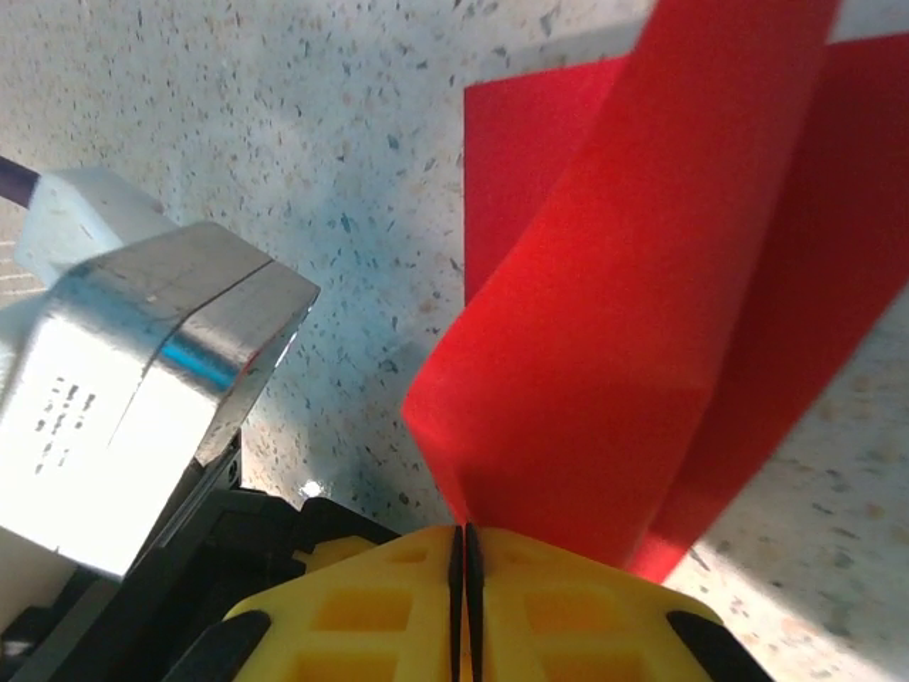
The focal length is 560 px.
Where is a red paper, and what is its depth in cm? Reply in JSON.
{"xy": [554, 411], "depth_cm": 10.3}
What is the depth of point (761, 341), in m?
0.081
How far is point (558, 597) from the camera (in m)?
0.070
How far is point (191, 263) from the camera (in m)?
0.080
